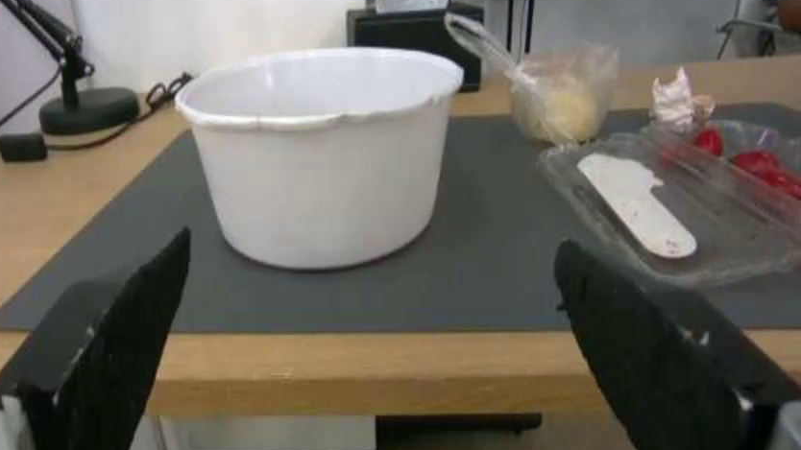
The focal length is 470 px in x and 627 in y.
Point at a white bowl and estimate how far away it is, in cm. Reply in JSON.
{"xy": [324, 153], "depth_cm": 30.1}
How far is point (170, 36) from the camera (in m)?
0.87
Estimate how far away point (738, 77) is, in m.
0.72
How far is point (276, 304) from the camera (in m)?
0.33
